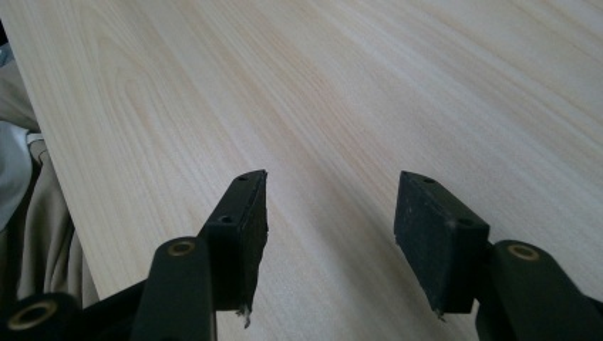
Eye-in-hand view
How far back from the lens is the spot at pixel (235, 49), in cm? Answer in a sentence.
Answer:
From the viewpoint of this photo, the spot at pixel (235, 49) is 17.9 cm away.
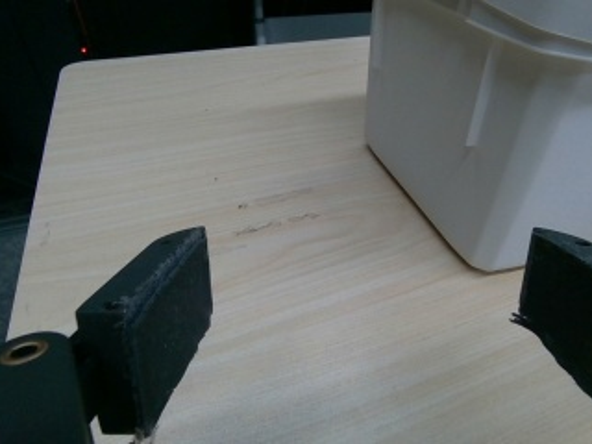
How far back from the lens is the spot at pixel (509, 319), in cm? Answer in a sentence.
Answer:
From the viewpoint of this photo, the spot at pixel (509, 319) is 19.7 cm away.
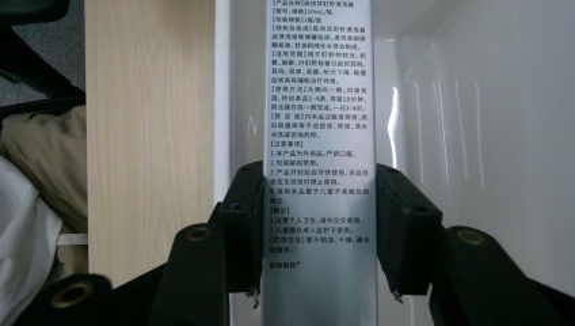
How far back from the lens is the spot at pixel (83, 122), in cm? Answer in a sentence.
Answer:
From the viewpoint of this photo, the spot at pixel (83, 122) is 36.3 cm away.
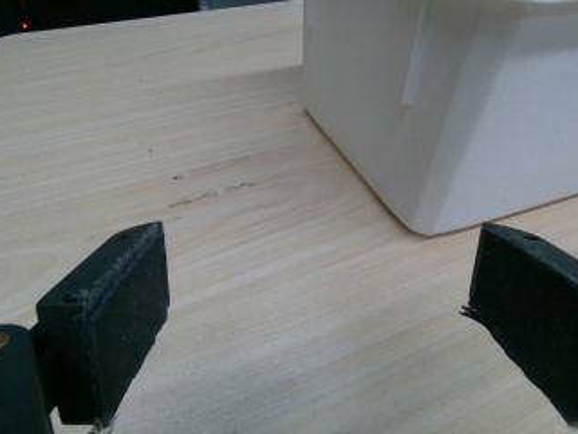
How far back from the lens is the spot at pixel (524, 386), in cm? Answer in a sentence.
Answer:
From the viewpoint of this photo, the spot at pixel (524, 386) is 16.4 cm away.
